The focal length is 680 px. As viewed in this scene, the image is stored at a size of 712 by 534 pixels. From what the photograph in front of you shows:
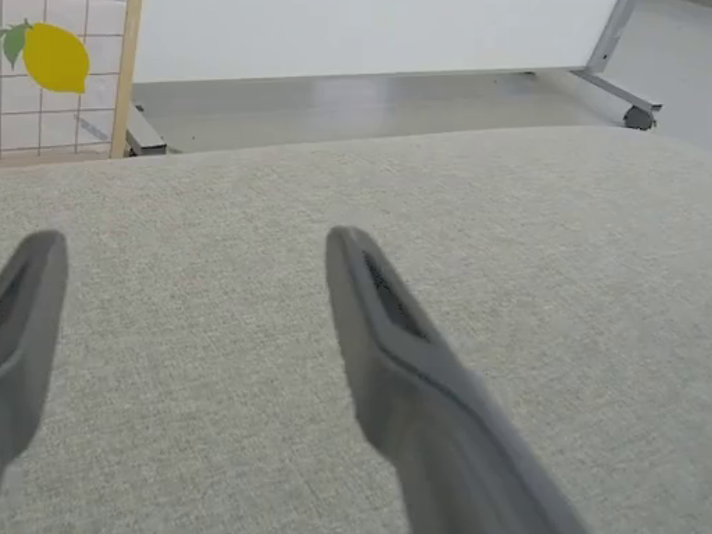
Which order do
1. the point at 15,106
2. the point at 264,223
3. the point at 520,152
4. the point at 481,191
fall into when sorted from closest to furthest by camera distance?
1. the point at 264,223
2. the point at 481,191
3. the point at 520,152
4. the point at 15,106

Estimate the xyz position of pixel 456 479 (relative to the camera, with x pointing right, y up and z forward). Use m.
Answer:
(0.009, -0.021, 0.074)

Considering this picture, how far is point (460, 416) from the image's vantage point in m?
0.079

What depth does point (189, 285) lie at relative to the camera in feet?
0.820

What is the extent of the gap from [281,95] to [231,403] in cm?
109.2

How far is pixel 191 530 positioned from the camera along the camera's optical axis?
174 mm

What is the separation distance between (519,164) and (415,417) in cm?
37.9

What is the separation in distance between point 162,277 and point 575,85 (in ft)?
5.041

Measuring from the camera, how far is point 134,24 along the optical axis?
2.457 ft

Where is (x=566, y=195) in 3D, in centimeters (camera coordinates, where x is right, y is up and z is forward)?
(11.3, 4.2, 41.9)

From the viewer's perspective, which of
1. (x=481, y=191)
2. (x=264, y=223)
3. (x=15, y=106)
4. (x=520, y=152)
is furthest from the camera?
(x=15, y=106)

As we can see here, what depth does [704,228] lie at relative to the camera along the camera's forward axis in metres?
0.432

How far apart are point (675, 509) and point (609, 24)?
1.543 m

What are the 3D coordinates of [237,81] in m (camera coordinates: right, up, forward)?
(-0.203, 0.329, 1.172)

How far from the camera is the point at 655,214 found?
1.409 feet

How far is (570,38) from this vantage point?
1.565 m

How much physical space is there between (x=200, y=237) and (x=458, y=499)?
0.220 meters

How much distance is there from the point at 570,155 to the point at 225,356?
328 mm

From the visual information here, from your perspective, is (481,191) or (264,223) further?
(481,191)

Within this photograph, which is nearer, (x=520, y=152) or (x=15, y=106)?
(x=520, y=152)

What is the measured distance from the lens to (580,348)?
0.963ft

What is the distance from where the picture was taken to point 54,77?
72.7 cm
